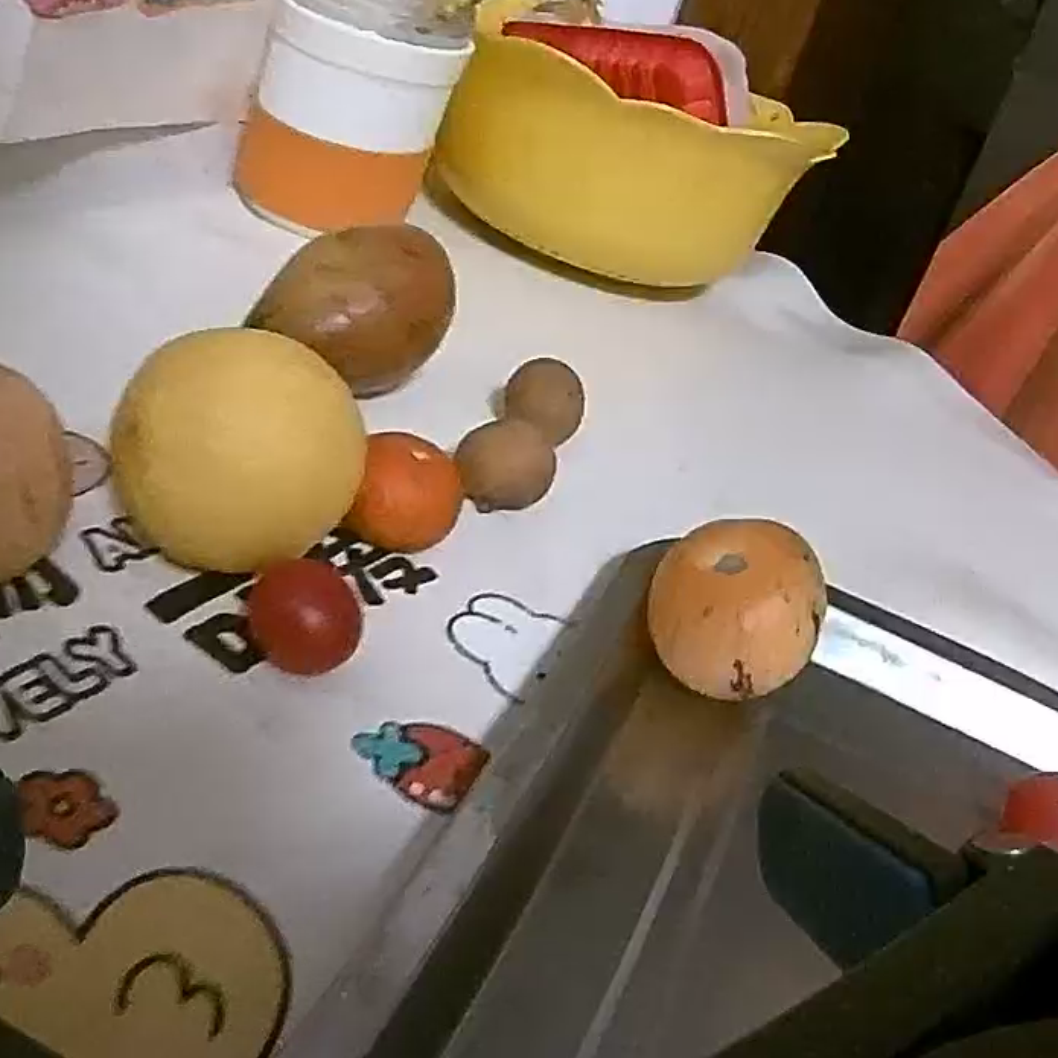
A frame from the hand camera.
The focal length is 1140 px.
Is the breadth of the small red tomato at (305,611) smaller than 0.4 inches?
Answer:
no
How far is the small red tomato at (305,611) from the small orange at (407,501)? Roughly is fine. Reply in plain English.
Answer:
approx 2 inches
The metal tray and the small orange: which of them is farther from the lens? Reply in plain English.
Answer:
I'd go with the small orange.
